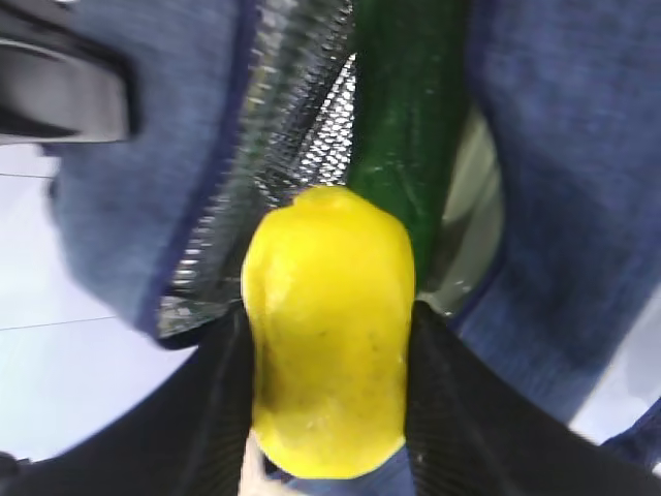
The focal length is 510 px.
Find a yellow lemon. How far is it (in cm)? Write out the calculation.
Position in the image: (328, 278)
Edges: (253, 332), (409, 332)
Span in pixels = 409 - 253 = 156 px
True span ~ 3.1 cm
Depth = focal length * true span / span in pixels = 510 * 3.1 / 156 = 10.1 cm
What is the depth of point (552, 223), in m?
0.107
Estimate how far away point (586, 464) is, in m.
0.061
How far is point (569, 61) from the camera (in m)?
0.090
